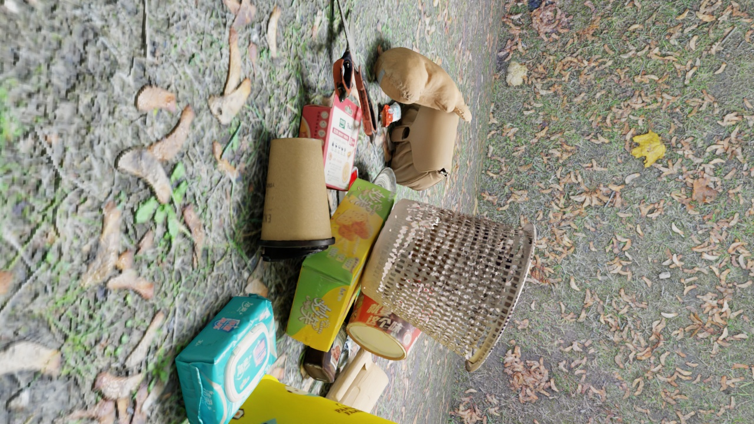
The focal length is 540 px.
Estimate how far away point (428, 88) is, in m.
0.963
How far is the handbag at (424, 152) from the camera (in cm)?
111.8
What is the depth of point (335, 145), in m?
0.740
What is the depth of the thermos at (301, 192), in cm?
64.5
